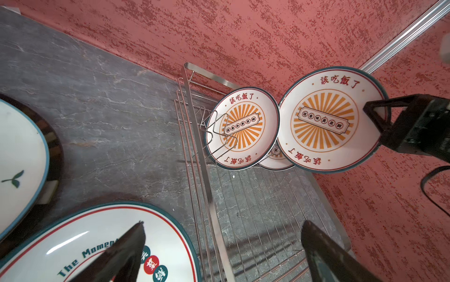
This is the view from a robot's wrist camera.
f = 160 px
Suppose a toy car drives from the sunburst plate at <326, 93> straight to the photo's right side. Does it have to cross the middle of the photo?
no

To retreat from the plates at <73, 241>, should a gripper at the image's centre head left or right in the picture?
right

